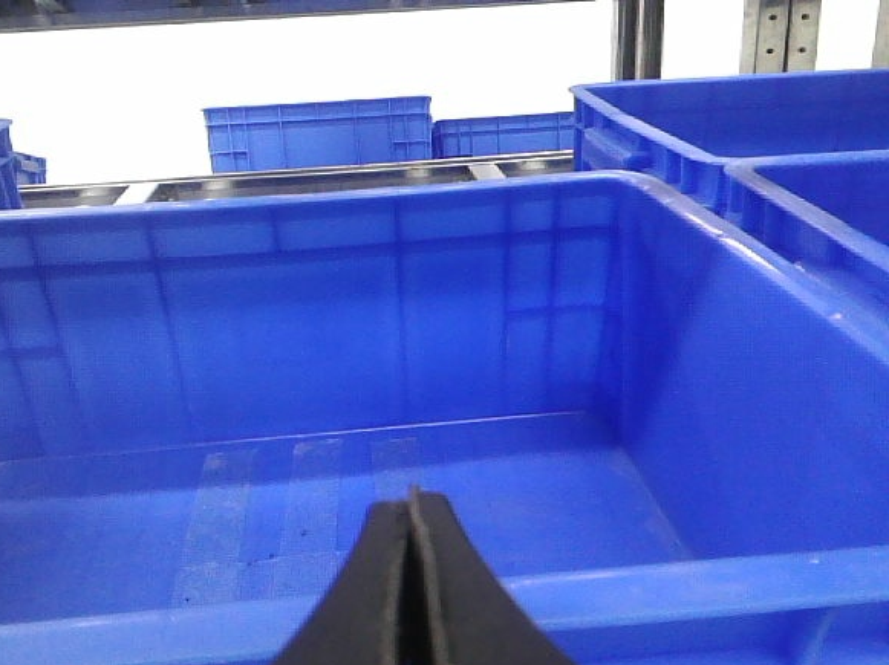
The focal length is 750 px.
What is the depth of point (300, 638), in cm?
7.7
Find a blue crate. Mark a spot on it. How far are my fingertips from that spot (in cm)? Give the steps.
Where the fingertips would meet: at (410, 554), depth: about 11.7 cm
Blue crate: at (357, 130), depth: about 126.0 cm
Ahead = object depth - fingertip depth = 126.0 - 11.7 = 114.3 cm
Right of the fingertips: about -8.2 cm
Down from the fingertips: about -40.1 cm
Straight-line distance = sqrt(ahead^2 + right^2 + down^2) = sqrt(114.3^2 + (-8.2)^2 + (-40.1)^2) = 121.4 cm
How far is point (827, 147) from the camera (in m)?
0.716
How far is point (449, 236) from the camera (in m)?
0.421
